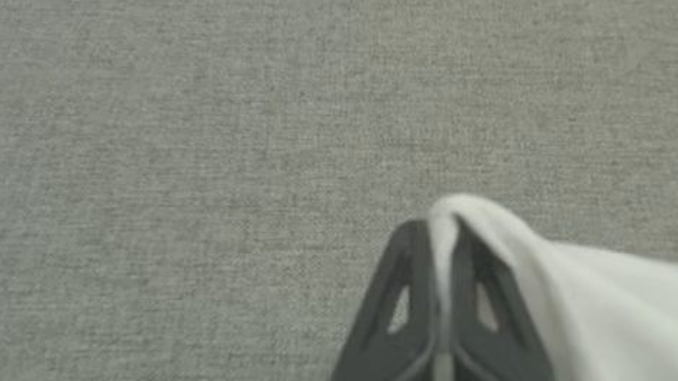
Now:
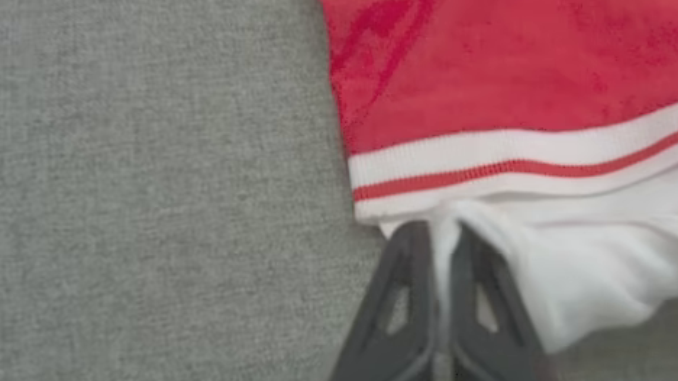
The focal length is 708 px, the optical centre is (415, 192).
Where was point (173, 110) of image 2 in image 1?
out of view
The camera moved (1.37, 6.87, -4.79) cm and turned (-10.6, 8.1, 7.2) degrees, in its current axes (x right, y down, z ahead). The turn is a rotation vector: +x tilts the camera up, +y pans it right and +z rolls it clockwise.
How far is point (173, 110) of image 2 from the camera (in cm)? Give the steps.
Match in image 1: out of view, so can't triangulate
Estimated depth ≈ 17.2 cm
